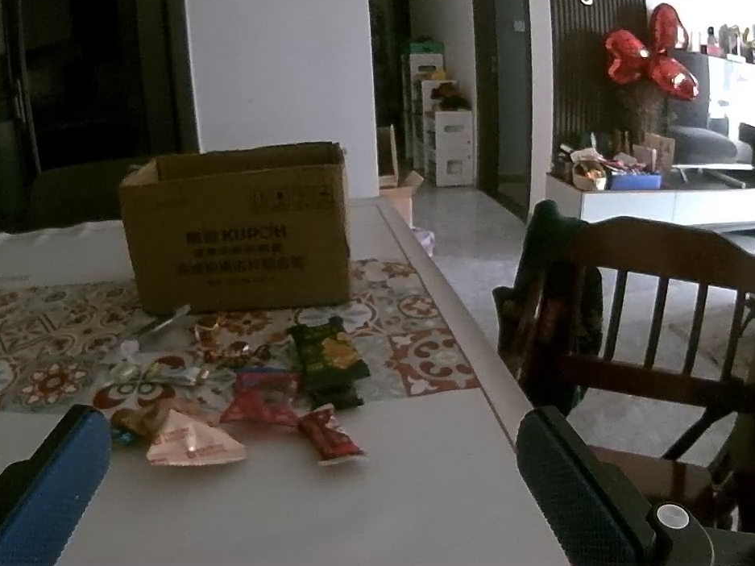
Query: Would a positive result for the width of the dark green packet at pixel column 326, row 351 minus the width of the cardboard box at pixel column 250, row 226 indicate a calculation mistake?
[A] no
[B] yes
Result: [B]
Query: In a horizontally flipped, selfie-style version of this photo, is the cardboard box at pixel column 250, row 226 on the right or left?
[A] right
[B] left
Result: [A]
